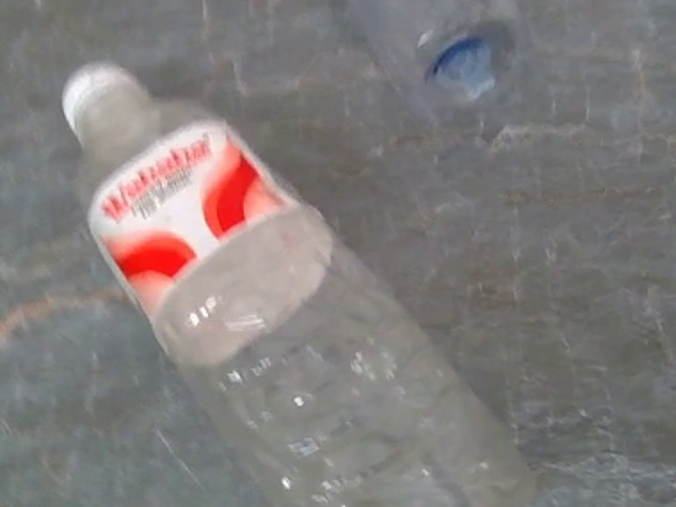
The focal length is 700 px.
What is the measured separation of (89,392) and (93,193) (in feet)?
0.262

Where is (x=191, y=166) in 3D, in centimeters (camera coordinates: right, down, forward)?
(-4.6, -2.7, 22.4)

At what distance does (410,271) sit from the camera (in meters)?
0.258

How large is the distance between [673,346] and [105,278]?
0.215 meters

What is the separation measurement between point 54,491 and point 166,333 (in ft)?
0.289

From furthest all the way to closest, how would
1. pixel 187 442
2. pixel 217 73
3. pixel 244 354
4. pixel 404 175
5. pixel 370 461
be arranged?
pixel 217 73
pixel 404 175
pixel 187 442
pixel 244 354
pixel 370 461

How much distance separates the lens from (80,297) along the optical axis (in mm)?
283

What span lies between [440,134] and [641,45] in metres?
0.091

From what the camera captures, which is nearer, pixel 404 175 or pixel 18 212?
pixel 404 175

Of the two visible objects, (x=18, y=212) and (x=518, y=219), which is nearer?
(x=518, y=219)

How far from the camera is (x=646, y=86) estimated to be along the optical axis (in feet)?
0.898

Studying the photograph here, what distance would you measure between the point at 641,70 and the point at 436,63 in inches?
3.48

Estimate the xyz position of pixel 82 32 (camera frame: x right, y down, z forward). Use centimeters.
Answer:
(-12.8, -11.0, 35.6)

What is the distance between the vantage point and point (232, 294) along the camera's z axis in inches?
7.94

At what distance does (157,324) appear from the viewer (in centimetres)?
21.2

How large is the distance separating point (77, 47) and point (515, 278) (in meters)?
0.245

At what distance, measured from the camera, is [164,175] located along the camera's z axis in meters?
0.223

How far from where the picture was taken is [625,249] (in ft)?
0.802

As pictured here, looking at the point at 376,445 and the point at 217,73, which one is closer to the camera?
the point at 376,445

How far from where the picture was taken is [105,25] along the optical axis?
35.5 cm

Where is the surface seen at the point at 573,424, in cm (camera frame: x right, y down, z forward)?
(7.7, 5.5, 22.1)

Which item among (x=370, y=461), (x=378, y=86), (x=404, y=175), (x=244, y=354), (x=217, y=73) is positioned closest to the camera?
(x=370, y=461)

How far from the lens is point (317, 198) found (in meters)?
0.281
